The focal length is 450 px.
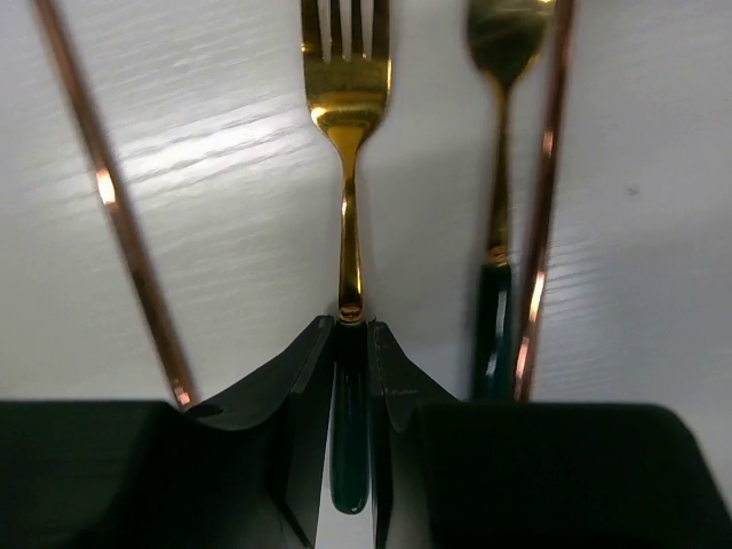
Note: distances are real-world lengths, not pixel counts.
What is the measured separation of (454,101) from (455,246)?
0.145ft

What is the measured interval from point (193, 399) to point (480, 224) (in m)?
0.117

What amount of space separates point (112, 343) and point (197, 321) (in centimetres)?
3.1

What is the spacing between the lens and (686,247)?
14.9 cm

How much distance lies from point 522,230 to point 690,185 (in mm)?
55

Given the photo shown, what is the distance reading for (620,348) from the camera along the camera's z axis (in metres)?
0.161

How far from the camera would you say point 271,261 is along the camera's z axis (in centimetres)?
14.5

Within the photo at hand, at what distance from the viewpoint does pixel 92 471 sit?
0.031 meters

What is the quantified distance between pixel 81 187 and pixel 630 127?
168 millimetres

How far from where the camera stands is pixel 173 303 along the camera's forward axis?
0.149 meters

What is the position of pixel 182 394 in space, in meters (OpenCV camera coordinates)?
(-0.065, 0.041, 0.159)

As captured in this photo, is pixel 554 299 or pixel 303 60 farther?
pixel 554 299

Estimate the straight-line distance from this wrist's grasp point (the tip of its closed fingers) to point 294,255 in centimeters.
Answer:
3.0

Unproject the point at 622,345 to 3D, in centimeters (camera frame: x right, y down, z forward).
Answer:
(9.2, 2.4, 16.0)

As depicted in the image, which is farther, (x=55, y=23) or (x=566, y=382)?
(x=566, y=382)

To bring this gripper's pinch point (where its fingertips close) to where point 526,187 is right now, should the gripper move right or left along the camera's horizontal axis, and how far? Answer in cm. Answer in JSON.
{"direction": "right", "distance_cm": 5.6}

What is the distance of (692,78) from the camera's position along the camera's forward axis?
0.132 metres

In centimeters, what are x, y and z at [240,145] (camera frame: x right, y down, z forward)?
(-3.7, -4.0, 13.3)

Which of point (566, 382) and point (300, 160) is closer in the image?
point (300, 160)

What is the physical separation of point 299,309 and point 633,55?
0.127 meters

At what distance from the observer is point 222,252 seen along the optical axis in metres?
0.144

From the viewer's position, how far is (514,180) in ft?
0.458

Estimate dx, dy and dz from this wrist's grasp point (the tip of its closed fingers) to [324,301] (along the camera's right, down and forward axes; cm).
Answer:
(-0.8, -0.9, 0.1)

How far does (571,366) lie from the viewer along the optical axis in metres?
0.162

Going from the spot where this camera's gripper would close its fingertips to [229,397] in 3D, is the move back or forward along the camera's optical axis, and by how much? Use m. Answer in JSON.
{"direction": "back", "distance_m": 0.068}
